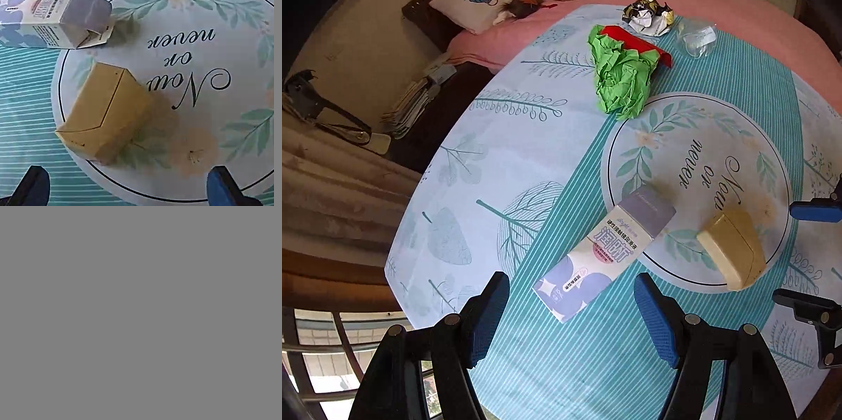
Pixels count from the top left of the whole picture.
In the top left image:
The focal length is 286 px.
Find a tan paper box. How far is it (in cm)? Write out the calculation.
Pixel: (107, 112)
Edges: (83, 157), (131, 74)
Span in pixels = √((131 - 83)² + (157 - 74)²) = 96 px
Actual span ≈ 6.0 cm
Distance from the camera = focal length × actual span / span in pixels = 286 × 6.0 / 96 = 17.9 cm
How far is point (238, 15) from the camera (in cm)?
21.5
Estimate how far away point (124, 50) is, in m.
0.220
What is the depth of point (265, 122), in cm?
17.0
